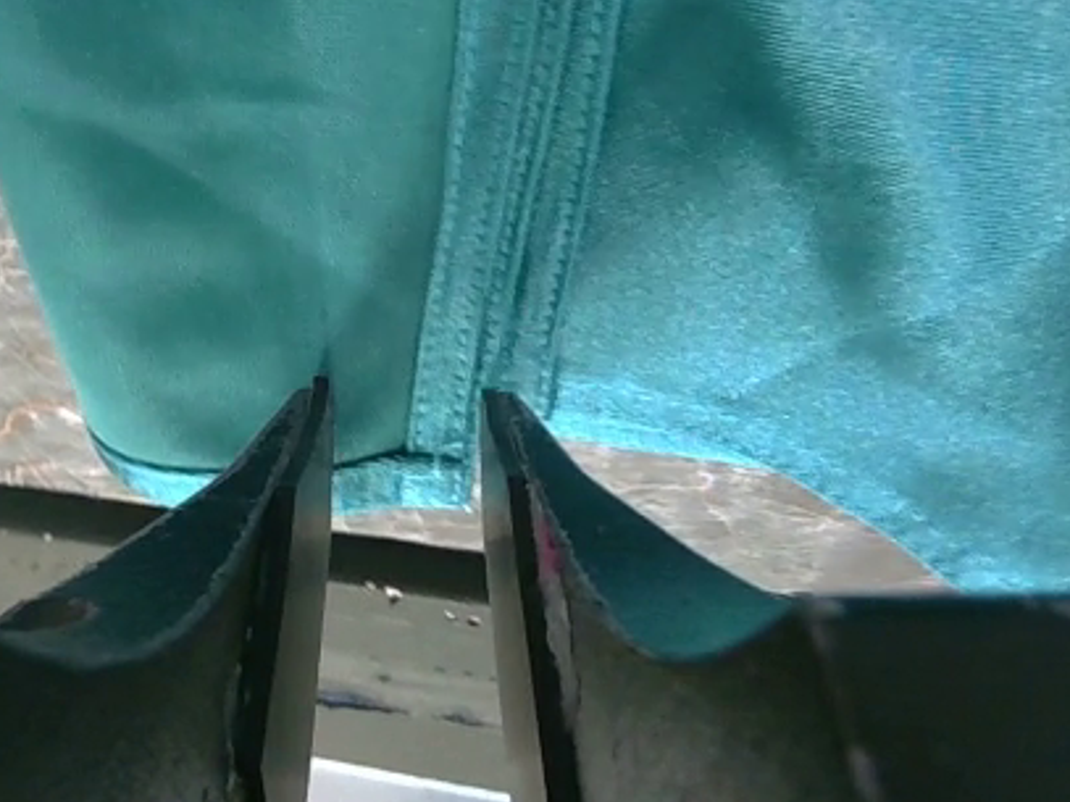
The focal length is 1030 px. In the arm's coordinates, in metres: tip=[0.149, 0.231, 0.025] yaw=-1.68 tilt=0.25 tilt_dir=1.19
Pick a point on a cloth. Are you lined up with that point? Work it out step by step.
Cloth: pixel (705, 40)
Where the gripper would land: (413, 380)
Offset right in the image ≈ 0.031 m
Offset up in the image ≈ 0.058 m
Image right, in the arm's axes = (cos(yaw), sin(yaw)) = (cos(-1.68), sin(-1.68)) = (-0.109, -0.994)
Image up, in the arm's axes = (-sin(yaw), cos(yaw)) = (0.994, -0.109)
Move = offset right × image right + offset up × image up = 0.031 × (-0.109, -0.994) + 0.058 × (0.994, -0.109) = (0.054, -0.037) m
Goal = tip + move = (0.149, 0.231) + (0.054, -0.037) = (0.203, 0.194) m
Distance to move = √(0.054² + (-0.037)²) = 0.065 m
Lined up (within 0.02 m)? 0.065 ≥ 0.02, so no
